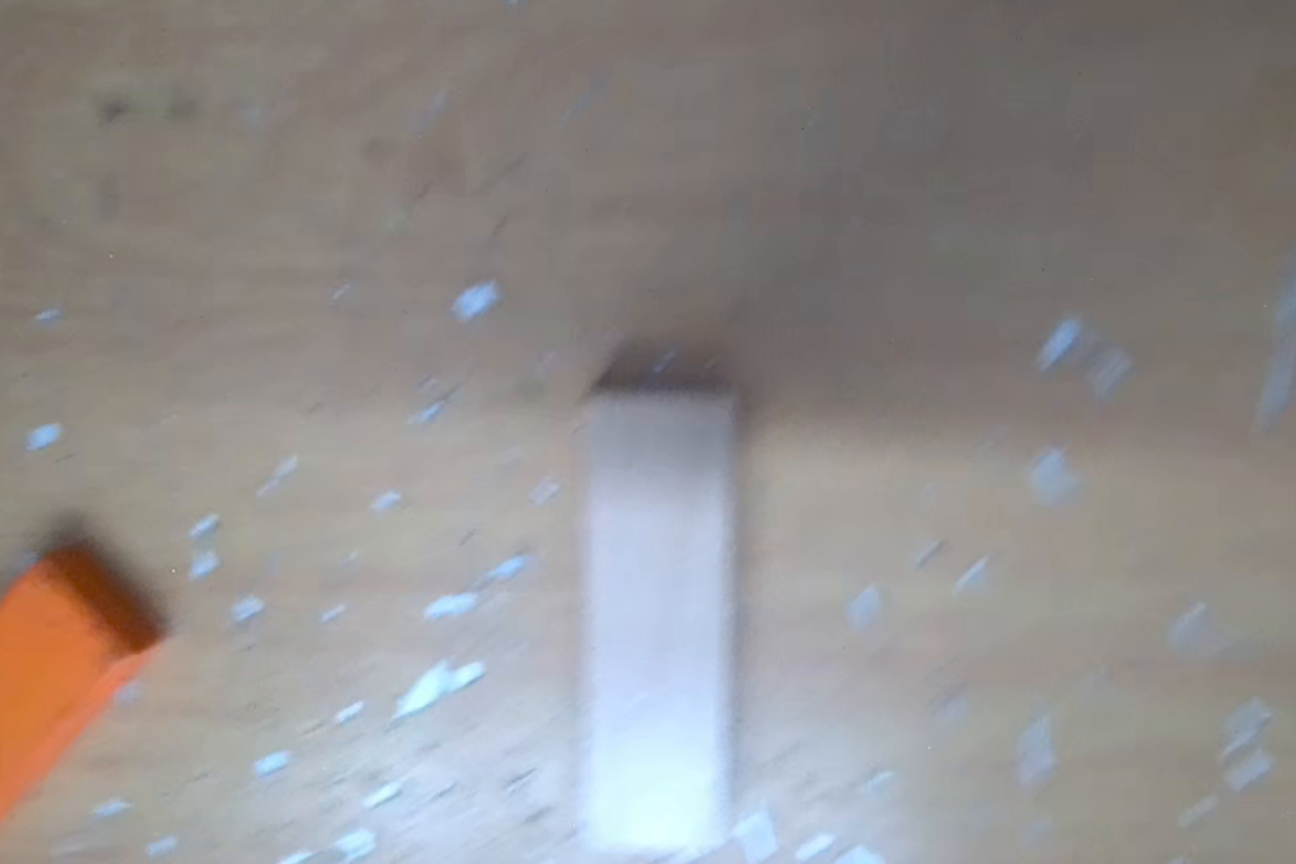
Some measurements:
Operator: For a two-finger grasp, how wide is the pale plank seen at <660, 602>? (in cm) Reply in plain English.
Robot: To fit around the pale plank seen at <660, 602>, the fingers should spread 3.3 cm.
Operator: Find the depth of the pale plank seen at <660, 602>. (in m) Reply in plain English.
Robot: The estimated depth of the pale plank seen at <660, 602> from the camera is 0.183 m.
